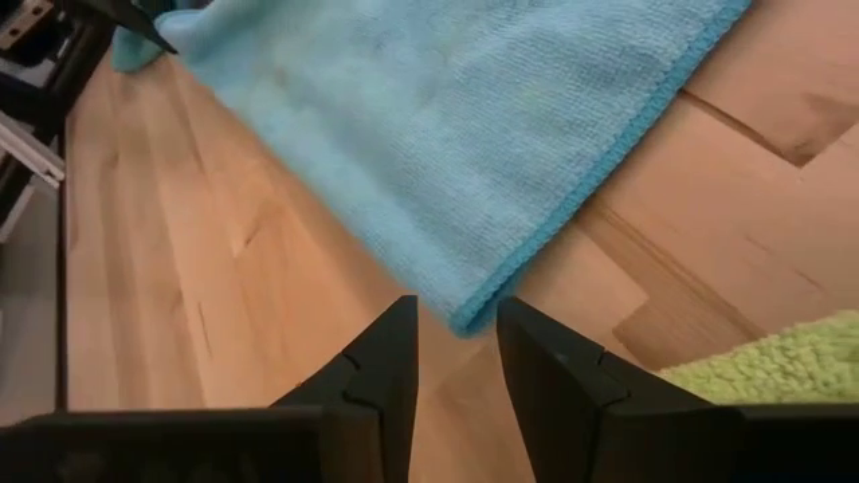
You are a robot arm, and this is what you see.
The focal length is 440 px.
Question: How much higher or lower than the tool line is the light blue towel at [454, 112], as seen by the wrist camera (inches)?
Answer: Approximately 1.7 inches up.

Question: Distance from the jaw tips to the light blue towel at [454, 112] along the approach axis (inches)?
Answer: That'd be 2.7 inches.

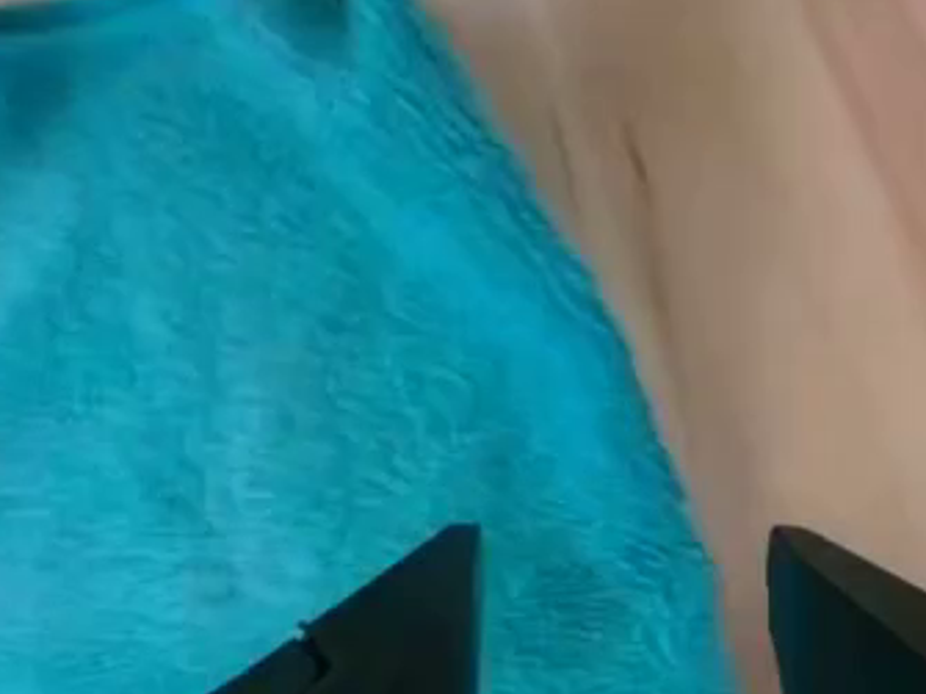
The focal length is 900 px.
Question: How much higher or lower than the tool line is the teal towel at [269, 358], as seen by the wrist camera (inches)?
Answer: Approximately 0.4 inches up.

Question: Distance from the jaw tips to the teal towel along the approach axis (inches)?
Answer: That'd be 2.2 inches.

